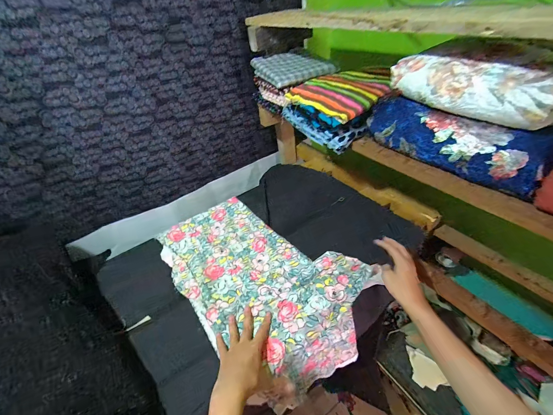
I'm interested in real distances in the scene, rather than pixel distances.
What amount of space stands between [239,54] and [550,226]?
80.8cm

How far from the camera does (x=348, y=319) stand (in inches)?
20.55

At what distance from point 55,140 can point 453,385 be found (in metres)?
0.948

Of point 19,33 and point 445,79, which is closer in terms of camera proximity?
point 445,79

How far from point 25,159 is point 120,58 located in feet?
1.106

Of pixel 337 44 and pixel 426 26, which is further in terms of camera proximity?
pixel 337 44

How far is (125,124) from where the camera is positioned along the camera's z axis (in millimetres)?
673

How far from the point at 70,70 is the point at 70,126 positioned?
130 millimetres

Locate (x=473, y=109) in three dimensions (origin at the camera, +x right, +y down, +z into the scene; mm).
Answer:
(297, -148, 375)

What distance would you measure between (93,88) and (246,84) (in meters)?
0.423

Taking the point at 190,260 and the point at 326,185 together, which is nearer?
the point at 190,260

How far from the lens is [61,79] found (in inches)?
22.22

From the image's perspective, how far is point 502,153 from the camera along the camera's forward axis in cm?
35.8

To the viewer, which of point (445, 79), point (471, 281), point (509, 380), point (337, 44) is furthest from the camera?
point (337, 44)

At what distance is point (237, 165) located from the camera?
3.052 feet

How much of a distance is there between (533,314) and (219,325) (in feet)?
2.760

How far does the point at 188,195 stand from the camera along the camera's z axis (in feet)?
3.064

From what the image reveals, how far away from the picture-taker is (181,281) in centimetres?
57.8

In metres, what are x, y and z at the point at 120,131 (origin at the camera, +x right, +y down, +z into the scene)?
(-0.424, -0.205, 0.674)

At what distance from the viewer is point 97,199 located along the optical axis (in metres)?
0.736

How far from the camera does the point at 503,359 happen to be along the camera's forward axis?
56.8 centimetres

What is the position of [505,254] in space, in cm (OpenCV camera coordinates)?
(51.8, 10.8, 56.2)

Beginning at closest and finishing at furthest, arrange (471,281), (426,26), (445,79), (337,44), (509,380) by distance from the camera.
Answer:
(426,26), (445,79), (509,380), (471,281), (337,44)
